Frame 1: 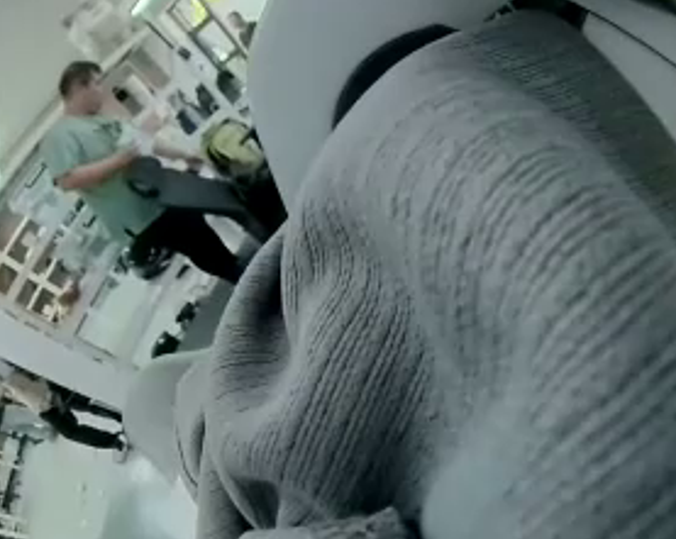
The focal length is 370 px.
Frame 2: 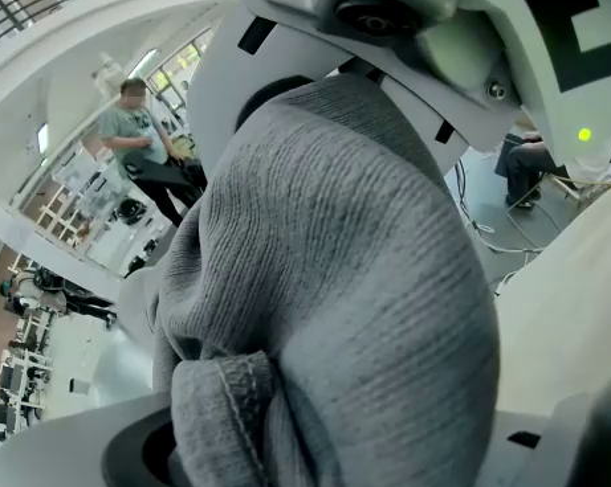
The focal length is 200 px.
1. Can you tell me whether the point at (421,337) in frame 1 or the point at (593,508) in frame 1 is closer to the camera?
The point at (593,508) in frame 1.
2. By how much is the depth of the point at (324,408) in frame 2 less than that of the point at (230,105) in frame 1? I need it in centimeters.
274.2 cm.
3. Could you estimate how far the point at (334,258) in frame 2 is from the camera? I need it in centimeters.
7.4 cm.
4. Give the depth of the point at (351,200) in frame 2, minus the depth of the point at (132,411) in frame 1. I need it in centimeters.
-96.7 cm.
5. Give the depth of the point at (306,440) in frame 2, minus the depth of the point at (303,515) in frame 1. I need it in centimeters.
-2.6 cm.
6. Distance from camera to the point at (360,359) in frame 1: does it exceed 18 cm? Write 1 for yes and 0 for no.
0
